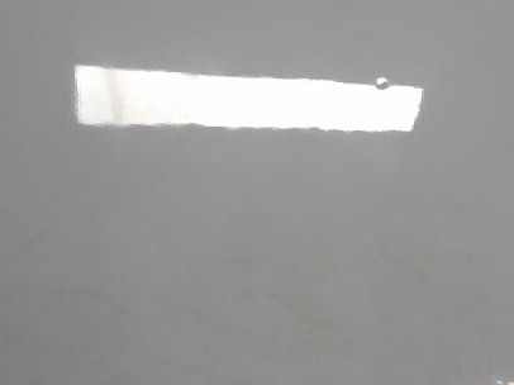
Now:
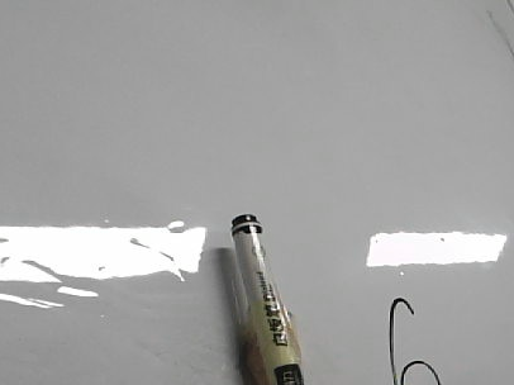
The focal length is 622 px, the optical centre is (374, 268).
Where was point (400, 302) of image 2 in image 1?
out of view
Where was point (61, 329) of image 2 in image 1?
[300, 378]
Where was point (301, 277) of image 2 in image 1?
out of view
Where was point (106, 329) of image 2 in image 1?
[348, 376]
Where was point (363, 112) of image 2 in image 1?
out of view
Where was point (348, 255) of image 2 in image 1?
out of view
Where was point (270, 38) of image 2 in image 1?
out of view
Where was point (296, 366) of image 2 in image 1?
out of view
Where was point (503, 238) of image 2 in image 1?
out of view
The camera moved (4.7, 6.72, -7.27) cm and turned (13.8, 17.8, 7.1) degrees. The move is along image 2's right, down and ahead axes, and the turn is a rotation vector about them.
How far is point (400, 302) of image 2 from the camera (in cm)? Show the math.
In image 1: out of view, so can't triangulate
Depth by eye: about 38.5 cm
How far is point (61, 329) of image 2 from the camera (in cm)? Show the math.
In image 1: (300, 378)
Lens distortion: small
Without the rotation = (300, 378) rotated by (-13.8, -17.8, -7.1) degrees = (101, 586)
Parallax in y = 586 - 329 = 257 px
Pixels from centre = 586 - 268 = 318 px
Depth = (focal length * move down - pixels from centre * move ahead) / parallax = (622 * 6.72 - 318 * (-7.27)) / 257 = (4179.84 - (-2311.86)) / 257 = 6491.7 / 257 = 25.3 cm
